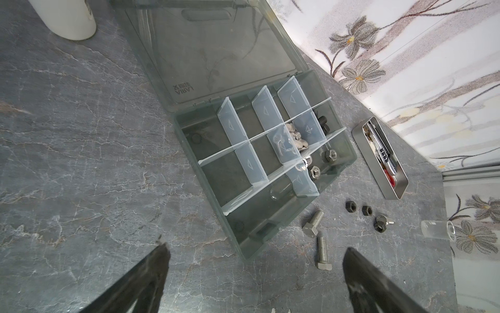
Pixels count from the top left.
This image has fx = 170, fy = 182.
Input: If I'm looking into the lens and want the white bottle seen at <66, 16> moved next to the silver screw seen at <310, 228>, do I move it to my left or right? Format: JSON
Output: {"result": "left"}
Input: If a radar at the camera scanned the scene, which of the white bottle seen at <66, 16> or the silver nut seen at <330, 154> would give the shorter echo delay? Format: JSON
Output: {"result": "the white bottle"}
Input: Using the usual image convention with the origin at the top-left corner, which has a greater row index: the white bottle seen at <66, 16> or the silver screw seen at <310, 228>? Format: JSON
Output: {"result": "the silver screw"}
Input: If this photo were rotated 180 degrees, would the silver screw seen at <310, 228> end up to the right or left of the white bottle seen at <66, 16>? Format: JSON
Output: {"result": "left"}
